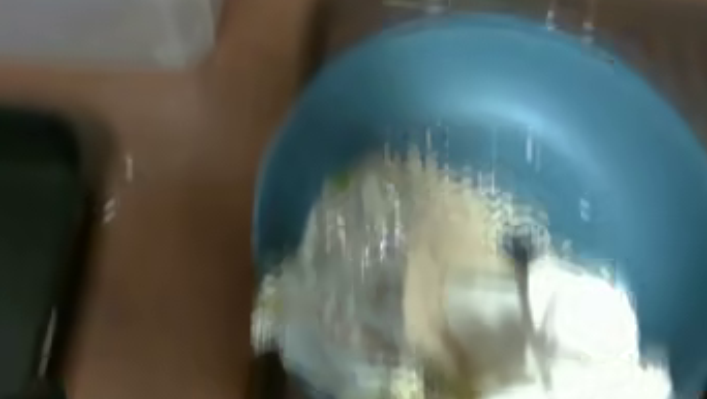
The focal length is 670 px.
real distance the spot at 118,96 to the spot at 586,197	24 cm
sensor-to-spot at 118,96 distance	33 cm
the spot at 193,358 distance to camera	29 cm
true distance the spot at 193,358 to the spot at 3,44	18 cm
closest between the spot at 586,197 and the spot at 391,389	the spot at 391,389
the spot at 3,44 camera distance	33 cm
